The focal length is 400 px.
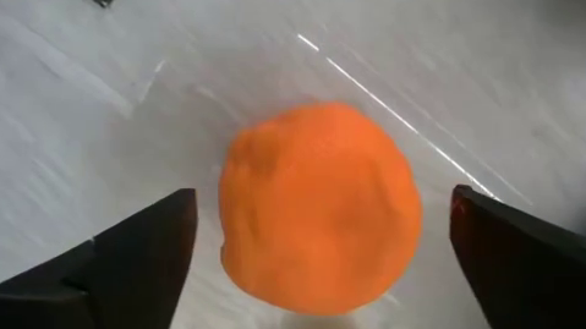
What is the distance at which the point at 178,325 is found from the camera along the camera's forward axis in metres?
0.183

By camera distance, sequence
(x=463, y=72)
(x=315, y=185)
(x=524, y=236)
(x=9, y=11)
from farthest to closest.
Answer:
(x=463, y=72) > (x=9, y=11) > (x=315, y=185) > (x=524, y=236)

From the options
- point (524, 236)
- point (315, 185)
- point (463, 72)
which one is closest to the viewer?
point (524, 236)

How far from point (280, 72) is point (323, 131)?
0.191 feet

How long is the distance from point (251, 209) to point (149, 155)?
6.9 centimetres

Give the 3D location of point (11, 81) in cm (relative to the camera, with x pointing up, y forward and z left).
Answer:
(3.2, 15.0, 10.8)

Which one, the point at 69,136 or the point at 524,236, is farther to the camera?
the point at 69,136

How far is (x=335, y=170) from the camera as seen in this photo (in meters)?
0.115

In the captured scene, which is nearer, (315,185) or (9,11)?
(315,185)

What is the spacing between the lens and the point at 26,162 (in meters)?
0.157

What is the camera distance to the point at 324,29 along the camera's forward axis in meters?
0.163

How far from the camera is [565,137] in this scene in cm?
19.2

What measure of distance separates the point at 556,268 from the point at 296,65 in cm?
12.1

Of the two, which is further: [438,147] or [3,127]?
[438,147]

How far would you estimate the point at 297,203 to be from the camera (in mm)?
115

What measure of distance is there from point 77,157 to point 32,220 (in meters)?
0.033

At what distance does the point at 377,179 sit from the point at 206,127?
0.260 feet

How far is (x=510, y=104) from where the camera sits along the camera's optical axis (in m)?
0.184

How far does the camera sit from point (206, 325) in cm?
18.6

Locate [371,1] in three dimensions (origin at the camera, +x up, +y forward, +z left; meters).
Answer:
(0.069, 0.163, -0.033)

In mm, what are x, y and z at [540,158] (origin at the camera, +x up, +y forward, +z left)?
(3, 193, -121)

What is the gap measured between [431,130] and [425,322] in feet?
0.322

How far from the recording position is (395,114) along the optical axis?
0.176 m
